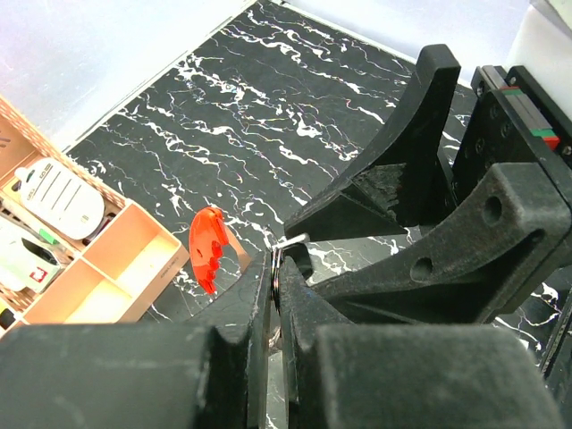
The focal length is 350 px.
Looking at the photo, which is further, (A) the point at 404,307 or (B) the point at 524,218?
(A) the point at 404,307

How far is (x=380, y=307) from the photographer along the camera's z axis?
15.2 cm

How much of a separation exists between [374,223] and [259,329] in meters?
0.136

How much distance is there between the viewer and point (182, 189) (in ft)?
1.700

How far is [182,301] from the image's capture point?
0.441m

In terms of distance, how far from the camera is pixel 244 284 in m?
0.104

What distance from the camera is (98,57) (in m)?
0.556

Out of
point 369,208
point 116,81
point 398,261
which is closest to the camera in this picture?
point 398,261

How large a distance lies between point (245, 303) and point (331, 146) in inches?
18.88

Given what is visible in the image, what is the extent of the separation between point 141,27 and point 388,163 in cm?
58.8

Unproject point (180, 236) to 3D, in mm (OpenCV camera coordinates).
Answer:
(-137, 27, 483)

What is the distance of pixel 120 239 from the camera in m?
0.421

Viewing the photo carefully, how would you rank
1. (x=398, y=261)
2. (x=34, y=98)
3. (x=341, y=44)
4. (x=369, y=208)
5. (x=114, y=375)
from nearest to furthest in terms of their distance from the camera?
(x=114, y=375)
(x=398, y=261)
(x=369, y=208)
(x=34, y=98)
(x=341, y=44)

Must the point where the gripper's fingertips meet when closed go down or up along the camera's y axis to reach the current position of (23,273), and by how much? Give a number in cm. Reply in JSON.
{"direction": "down", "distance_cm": 3.8}

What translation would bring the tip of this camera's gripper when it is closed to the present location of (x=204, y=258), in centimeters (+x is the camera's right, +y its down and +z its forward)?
(-4.3, 0.6, 6.1)

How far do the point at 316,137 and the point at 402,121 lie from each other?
40.6 centimetres

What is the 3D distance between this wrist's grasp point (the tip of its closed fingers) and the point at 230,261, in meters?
0.323

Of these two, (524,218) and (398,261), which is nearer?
(524,218)

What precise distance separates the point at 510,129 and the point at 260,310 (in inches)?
3.81

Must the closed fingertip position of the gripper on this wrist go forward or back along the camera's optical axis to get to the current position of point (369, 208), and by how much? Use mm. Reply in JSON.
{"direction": "forward", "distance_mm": 37}

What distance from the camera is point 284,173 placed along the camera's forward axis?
52.2cm

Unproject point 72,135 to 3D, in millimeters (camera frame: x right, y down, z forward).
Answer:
(-341, -135, 573)

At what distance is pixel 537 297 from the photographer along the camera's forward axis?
42.3cm

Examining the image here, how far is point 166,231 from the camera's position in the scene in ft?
1.398

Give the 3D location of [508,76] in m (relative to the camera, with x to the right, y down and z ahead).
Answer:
(0.085, -0.052, 0.129)

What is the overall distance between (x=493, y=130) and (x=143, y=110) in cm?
58.6

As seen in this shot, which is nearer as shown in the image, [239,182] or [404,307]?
[404,307]
